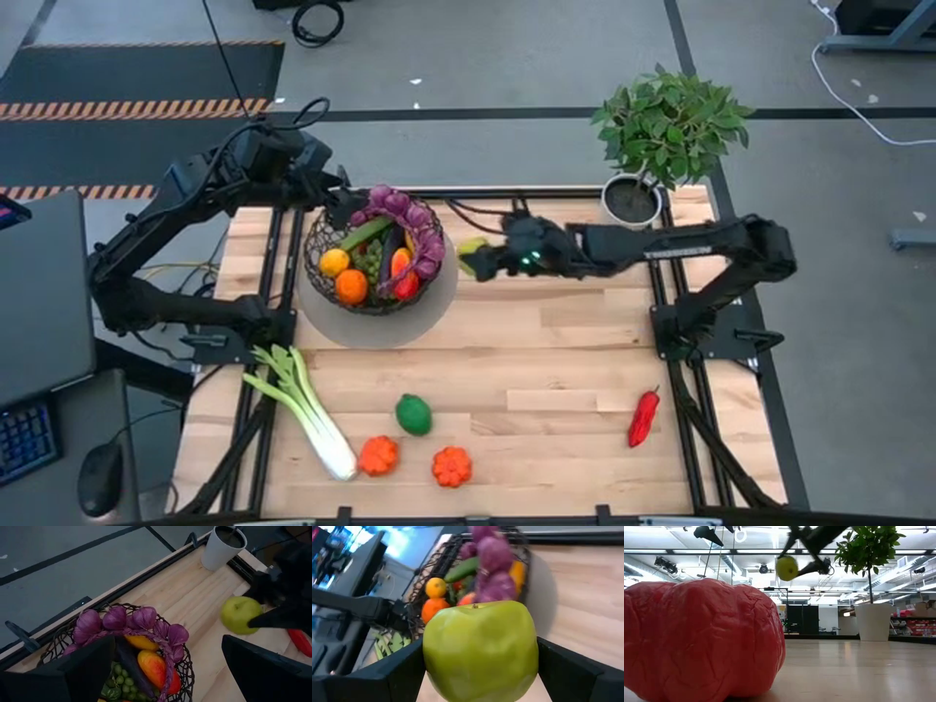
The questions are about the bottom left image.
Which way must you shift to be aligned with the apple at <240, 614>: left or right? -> Right.
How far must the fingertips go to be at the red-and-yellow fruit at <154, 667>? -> 24.7cm.
